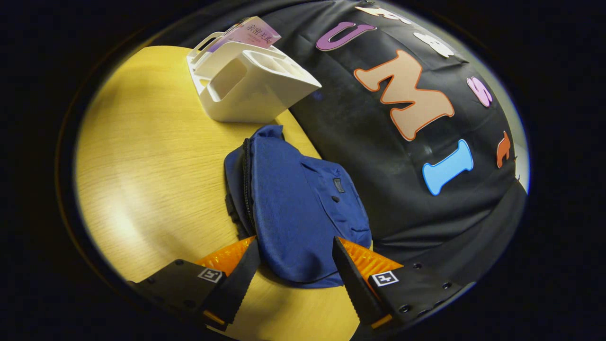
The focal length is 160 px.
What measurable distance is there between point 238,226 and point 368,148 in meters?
0.546

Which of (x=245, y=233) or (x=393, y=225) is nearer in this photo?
(x=245, y=233)

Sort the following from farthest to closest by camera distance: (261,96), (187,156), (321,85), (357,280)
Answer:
1. (321,85)
2. (261,96)
3. (187,156)
4. (357,280)

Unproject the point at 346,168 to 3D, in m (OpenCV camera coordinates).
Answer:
(0.179, -0.032, 0.613)

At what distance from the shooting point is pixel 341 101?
534mm

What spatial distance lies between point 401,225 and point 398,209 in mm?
105

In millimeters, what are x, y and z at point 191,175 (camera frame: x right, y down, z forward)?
(-135, 0, 148)

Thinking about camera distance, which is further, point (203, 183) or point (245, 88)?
point (245, 88)

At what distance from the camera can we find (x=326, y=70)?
0.503 meters

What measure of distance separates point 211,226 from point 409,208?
0.701 meters

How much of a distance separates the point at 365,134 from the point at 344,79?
277 millimetres

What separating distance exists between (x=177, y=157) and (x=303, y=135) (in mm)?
523

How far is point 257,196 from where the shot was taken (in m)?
0.155

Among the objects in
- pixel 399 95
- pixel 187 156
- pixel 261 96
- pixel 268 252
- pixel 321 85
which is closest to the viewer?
pixel 268 252

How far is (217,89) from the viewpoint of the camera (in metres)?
0.193

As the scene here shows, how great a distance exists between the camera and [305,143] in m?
0.578

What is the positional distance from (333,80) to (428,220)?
826 millimetres

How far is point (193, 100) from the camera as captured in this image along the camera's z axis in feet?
0.617

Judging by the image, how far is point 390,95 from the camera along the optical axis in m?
0.436

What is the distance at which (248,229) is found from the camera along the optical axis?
148mm

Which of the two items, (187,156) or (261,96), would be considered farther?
(261,96)

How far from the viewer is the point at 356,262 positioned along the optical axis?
0.089 m

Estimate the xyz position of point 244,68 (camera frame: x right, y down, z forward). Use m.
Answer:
(-0.088, -0.182, 0.163)
